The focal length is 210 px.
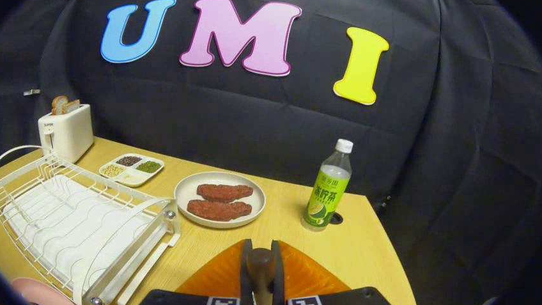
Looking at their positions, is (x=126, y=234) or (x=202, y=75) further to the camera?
(x=202, y=75)

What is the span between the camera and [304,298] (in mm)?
65

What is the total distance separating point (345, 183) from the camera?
14.51 inches

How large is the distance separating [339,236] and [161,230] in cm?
35.4

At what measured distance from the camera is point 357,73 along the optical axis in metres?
0.606

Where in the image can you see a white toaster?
[66, 130]

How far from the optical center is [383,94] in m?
0.633

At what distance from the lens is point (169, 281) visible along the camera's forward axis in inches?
8.45

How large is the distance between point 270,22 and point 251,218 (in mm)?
636

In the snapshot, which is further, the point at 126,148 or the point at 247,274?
the point at 126,148

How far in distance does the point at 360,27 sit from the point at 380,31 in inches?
3.31

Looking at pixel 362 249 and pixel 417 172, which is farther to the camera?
pixel 417 172

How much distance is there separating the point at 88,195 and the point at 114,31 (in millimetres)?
695

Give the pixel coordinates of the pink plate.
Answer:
[57, 304]

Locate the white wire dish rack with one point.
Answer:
[73,219]

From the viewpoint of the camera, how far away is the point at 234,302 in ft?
0.202

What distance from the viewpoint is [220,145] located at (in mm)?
675

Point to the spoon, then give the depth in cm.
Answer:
[260, 269], 8.8 cm

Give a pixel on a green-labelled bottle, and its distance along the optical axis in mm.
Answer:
[326, 187], 374 mm

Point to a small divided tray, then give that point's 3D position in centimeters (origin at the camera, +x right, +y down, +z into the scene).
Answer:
(131, 169), at (-36.5, 4.8, 46.0)

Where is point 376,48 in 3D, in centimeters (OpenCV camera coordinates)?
(36.9, -41.3, 57.3)

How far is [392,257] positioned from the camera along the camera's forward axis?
333mm

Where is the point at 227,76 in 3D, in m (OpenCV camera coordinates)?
(-0.133, -0.270, 0.596)
